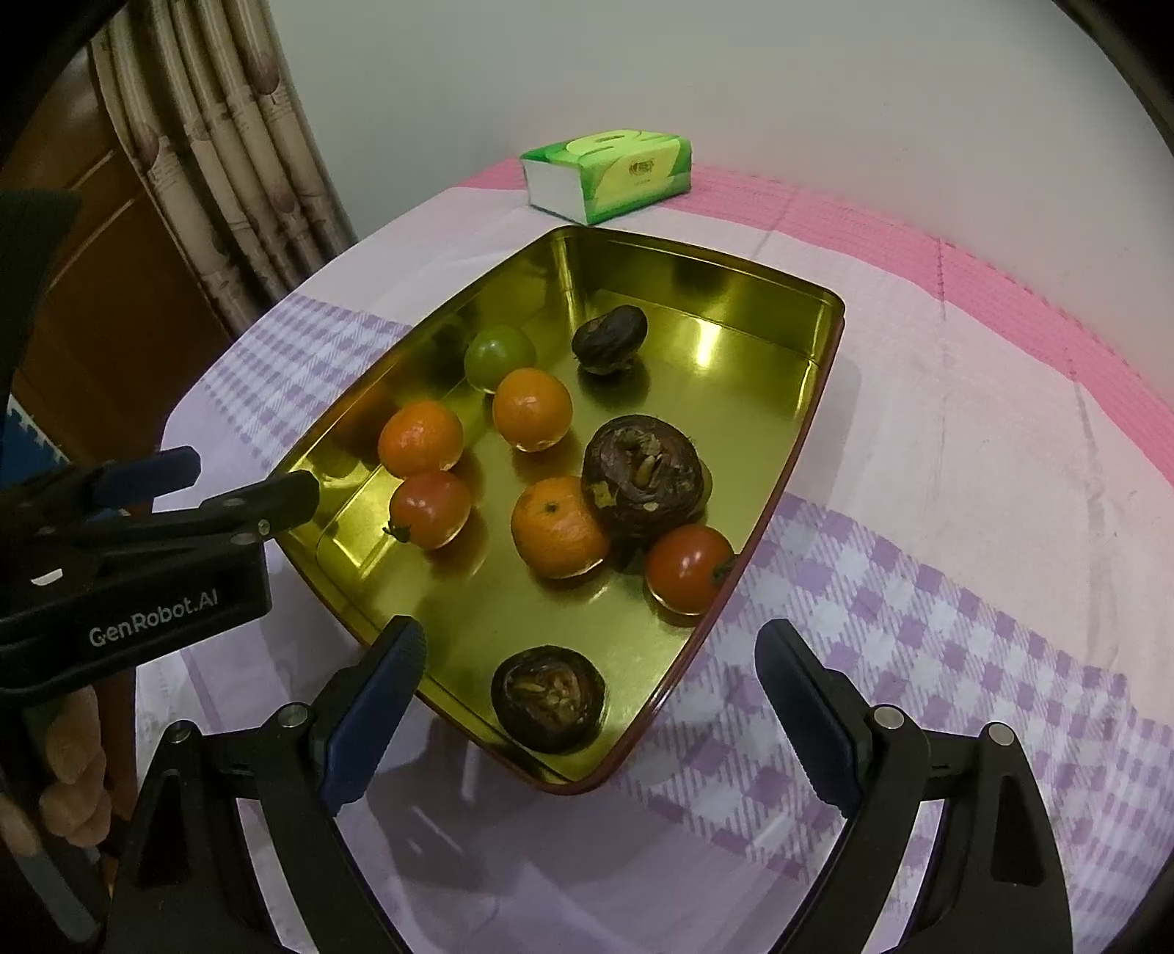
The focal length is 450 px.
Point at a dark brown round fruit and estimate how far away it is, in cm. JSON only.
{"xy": [605, 346], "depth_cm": 21.0}
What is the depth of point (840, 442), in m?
0.20
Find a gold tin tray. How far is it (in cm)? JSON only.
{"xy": [735, 356], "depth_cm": 23.0}
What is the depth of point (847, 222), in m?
0.32
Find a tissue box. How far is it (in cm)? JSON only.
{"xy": [588, 180], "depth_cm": 30.6}
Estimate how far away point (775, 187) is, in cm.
37.0
